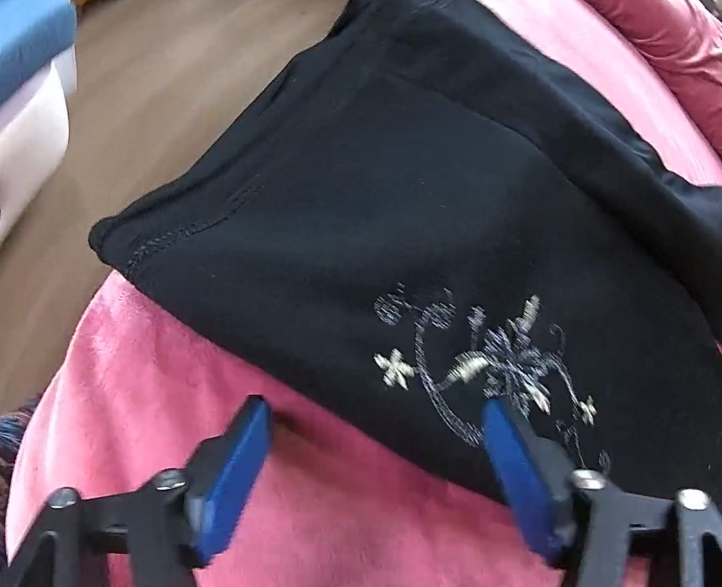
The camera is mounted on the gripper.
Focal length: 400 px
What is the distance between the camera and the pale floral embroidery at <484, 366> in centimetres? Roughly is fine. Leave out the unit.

16

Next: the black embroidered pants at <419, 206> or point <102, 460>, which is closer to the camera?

point <102, 460>

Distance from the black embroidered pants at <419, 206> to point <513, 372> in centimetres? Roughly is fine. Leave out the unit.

9

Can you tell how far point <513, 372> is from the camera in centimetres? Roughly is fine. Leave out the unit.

16

